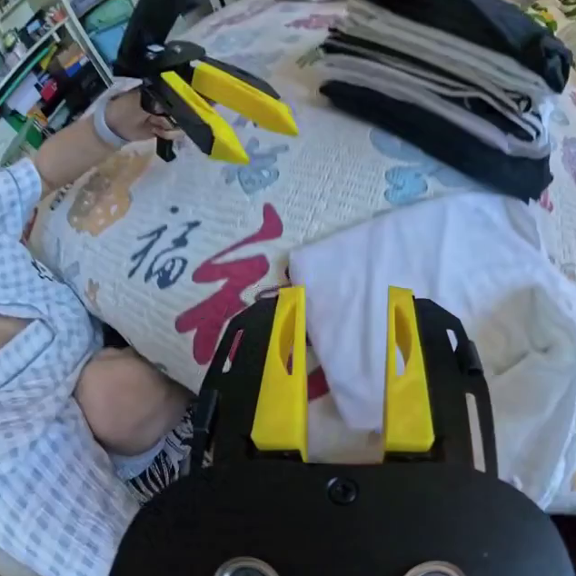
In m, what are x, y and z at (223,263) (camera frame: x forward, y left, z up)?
(0.269, 0.068, 0.025)

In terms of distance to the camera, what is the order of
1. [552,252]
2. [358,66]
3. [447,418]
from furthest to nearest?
1. [358,66]
2. [552,252]
3. [447,418]

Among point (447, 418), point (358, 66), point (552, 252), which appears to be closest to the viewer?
point (447, 418)

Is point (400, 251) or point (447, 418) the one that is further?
point (400, 251)

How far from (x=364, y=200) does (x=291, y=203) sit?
79mm

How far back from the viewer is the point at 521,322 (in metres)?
0.175

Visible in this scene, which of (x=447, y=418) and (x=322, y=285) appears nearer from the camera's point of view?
(x=447, y=418)

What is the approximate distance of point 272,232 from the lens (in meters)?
0.266

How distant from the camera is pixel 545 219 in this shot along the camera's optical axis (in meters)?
0.196

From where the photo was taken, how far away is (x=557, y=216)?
0.192m

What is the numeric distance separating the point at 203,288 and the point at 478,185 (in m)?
0.330

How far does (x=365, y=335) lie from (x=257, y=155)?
0.248 m

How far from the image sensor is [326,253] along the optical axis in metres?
0.246

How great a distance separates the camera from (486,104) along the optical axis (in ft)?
0.596

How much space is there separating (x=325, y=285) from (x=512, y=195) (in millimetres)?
250

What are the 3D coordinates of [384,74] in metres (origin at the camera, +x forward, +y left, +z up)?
(0.233, -0.102, 0.263)

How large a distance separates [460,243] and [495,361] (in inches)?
4.88

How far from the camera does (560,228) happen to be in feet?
0.619

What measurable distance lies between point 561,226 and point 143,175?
1.930ft

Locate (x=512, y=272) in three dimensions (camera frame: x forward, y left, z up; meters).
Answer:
(0.192, -0.226, 0.018)

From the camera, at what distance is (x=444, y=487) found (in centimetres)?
3.6

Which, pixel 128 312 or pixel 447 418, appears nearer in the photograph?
pixel 447 418

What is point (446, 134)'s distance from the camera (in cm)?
22.3
